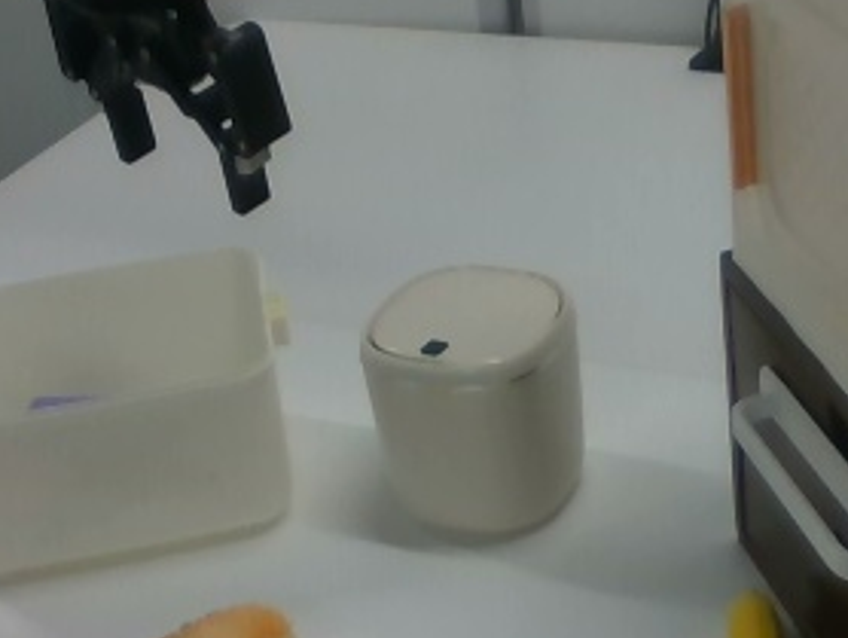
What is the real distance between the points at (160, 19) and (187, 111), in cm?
4.6
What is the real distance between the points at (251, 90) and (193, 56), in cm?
3.4
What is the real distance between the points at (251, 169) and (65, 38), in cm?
12.8
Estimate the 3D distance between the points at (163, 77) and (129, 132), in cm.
8.9
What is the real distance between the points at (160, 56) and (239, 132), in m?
0.05
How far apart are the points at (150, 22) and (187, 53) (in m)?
0.03
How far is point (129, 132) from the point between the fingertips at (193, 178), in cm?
4.6
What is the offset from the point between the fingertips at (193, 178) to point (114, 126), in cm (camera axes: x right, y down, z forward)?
-4.3, -2.8, 0.4
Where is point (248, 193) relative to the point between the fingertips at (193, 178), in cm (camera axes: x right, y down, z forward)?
3.4, 1.4, -4.2
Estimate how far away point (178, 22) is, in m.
0.88
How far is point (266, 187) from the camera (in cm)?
93.7
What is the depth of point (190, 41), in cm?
88.6
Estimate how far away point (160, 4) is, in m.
0.87
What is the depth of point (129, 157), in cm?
99.4
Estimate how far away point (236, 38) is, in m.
0.87
